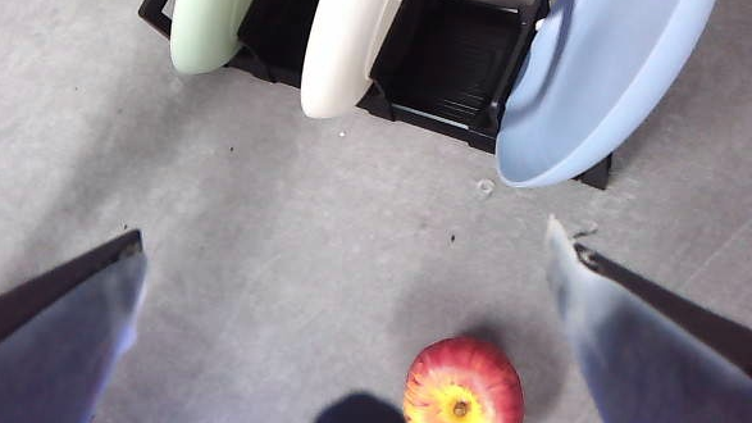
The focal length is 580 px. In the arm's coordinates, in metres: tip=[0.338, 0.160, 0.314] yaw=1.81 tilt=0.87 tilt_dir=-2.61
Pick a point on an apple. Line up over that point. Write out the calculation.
Apple: pixel (463, 394)
Where the gripper would land: (478, 351)
Gap right in the picture ≈ -0.011 m
Gap up in the picture ≈ -0.022 m
Picture right, in the arm's axes = (cos(yaw), sin(yaw)) = (cos(1.81), sin(1.81)) = (-0.237, 0.972)
Picture up, in the arm's axes = (-sin(yaw), cos(yaw)) = (-0.972, -0.237)
Move = gap right × picture right + gap up × picture up = -0.011 × (-0.237, 0.972) + (-0.022) × (-0.972, -0.237) = (0.024, -0.005) m
New position = tip + move = (0.338, 0.160) + (0.024, -0.005) = (0.362, 0.155) m
Distance to move = √(0.024² + (-0.005)²) = 0.025 m
Lined up already (within 0.02 m)? 0.025 ≥ 0.02, so no
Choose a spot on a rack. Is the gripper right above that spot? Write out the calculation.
Rack: pixel (452, 60)
Where the gripper would land: (478, 351)
Gap right in the picture ≈ -0.004 m
Gap up in the picture ≈ 0.222 m
Picture right, in the arm's axes = (cos(yaw), sin(yaw)) = (cos(1.81), sin(1.81)) = (-0.237, 0.972)
Picture up, in the arm's axes = (-sin(yaw), cos(yaw)) = (-0.972, -0.237)
Move = gap right × picture right + gap up × picture up = -0.004 × (-0.237, 0.972) + 0.222 × (-0.972, -0.237) = (-0.215, -0.057) m
New position = tip + move = (0.338, 0.160) + (-0.215, -0.057) = (0.123, 0.103) m
Distance to move = √((-0.215)² + (-0.057)²) = 0.222 m
Lined up (within 0.02 m)? 0.222 ≥ 0.02, so no
